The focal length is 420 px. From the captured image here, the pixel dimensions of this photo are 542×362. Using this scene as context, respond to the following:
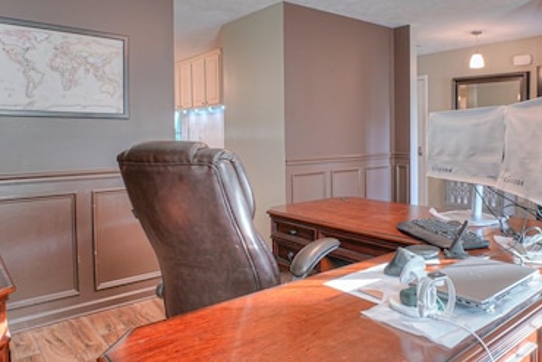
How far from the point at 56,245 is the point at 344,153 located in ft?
8.82

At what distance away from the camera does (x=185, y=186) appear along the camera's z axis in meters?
1.36

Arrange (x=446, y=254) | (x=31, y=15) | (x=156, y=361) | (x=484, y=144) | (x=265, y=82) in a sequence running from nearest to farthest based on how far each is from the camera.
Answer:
(x=156, y=361), (x=446, y=254), (x=484, y=144), (x=31, y=15), (x=265, y=82)

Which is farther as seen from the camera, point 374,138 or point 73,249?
point 374,138

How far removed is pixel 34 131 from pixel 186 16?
2.13 metres

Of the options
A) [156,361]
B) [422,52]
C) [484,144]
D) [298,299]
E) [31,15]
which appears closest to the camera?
[156,361]

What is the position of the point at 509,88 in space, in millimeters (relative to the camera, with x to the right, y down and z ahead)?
(3155, -1219, 5096)

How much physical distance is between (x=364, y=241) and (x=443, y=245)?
0.44 m

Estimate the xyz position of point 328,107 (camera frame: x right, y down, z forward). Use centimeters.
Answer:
(62, -77, 434)

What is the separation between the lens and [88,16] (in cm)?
312

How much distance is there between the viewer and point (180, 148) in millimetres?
1359

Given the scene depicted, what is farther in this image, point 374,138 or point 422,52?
point 422,52

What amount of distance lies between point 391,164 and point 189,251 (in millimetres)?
3890

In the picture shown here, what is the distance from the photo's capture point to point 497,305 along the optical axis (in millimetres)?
965

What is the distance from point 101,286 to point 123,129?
1124mm

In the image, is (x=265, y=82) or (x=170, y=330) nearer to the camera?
(x=170, y=330)

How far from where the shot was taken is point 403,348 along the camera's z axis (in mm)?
827

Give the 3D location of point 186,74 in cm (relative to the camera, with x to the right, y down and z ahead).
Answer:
(-119, -160, 644)

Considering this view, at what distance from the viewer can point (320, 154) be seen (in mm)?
4328

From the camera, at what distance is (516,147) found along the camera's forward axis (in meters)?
1.53

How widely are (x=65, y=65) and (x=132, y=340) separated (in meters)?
2.62

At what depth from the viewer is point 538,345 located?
3.72 feet

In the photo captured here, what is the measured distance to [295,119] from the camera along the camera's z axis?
13.5ft
